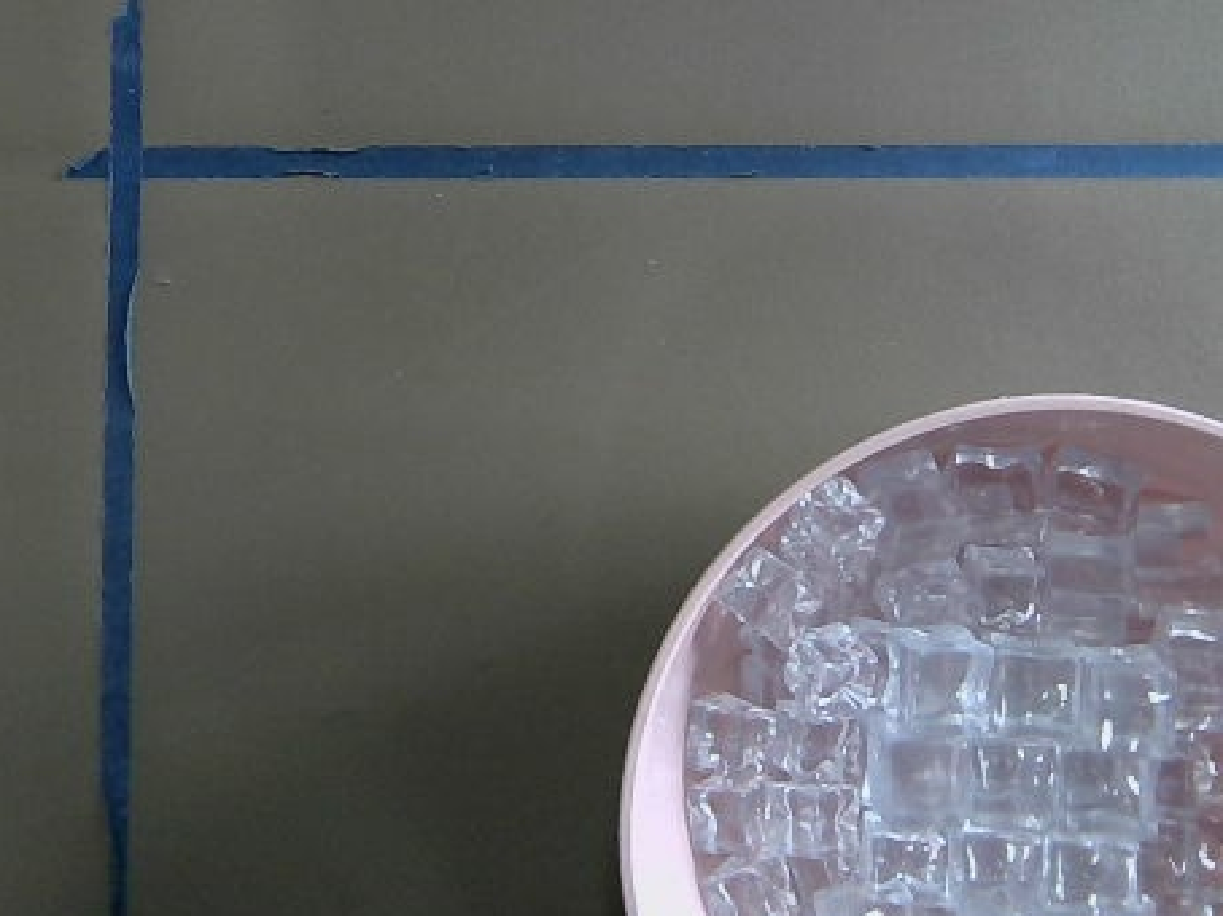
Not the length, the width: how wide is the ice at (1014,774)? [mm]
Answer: About 22 mm.
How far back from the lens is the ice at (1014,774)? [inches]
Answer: About 12.7 in.
